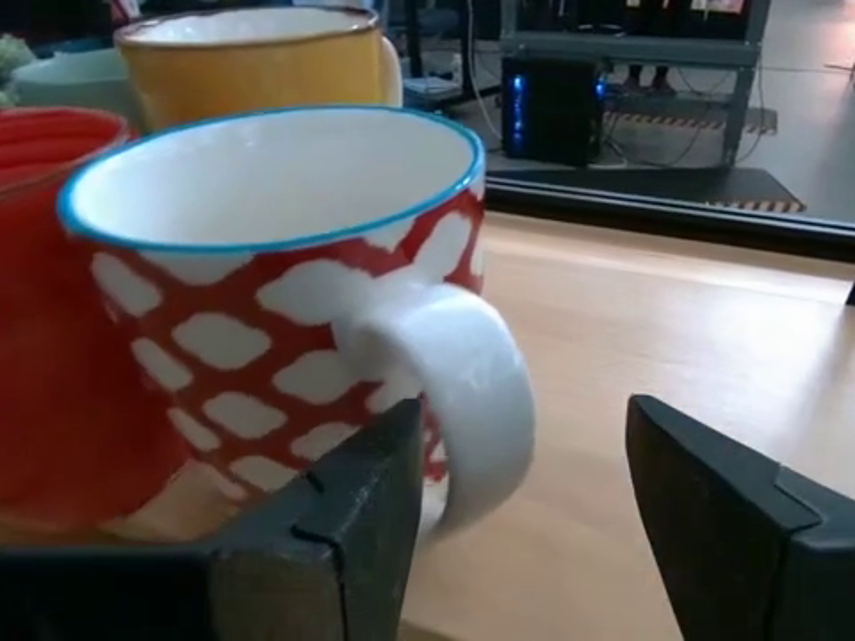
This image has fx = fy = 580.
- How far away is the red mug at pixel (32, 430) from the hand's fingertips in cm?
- 12.2 cm
